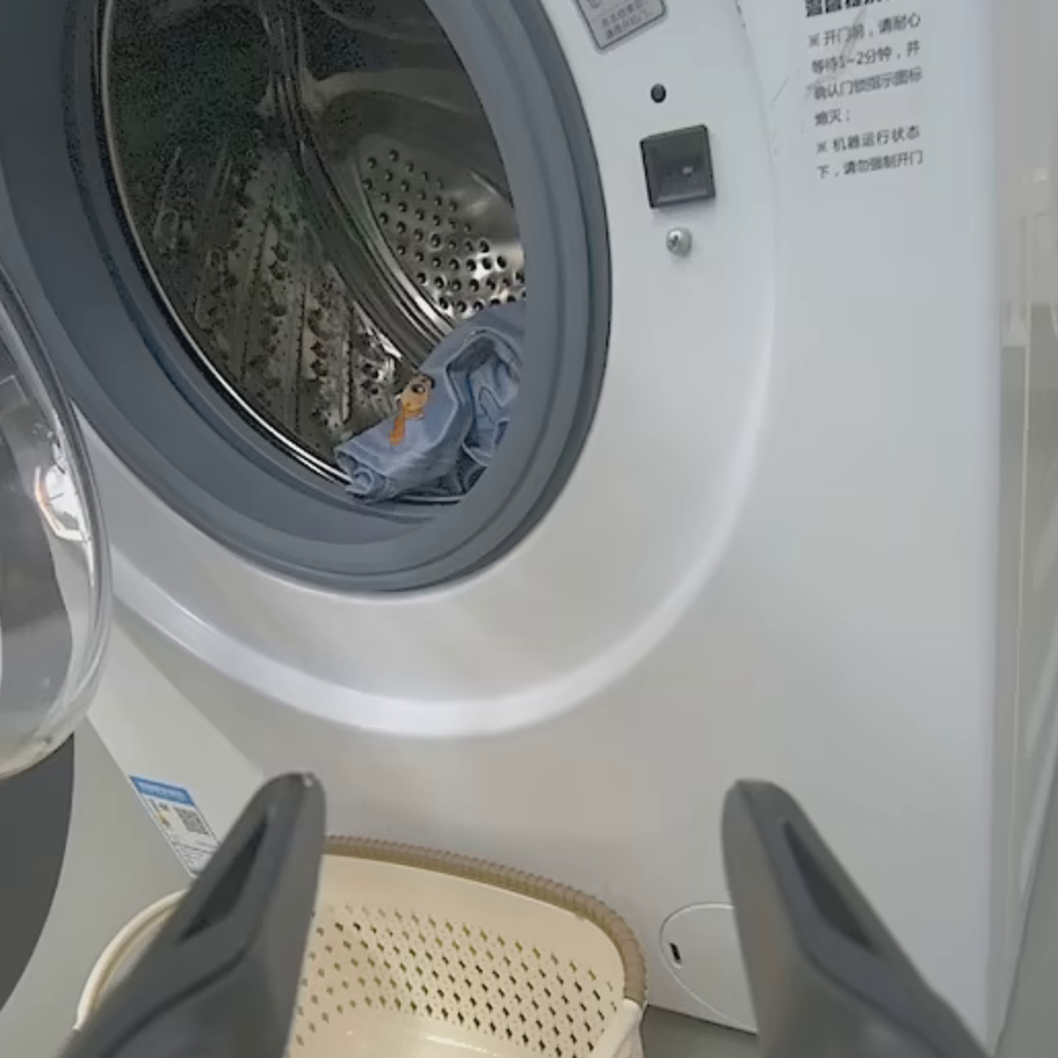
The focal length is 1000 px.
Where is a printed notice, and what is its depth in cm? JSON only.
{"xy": [863, 29], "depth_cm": 25.1}
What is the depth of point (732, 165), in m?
0.299
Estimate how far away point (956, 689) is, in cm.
34.5
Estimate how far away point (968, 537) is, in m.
0.313
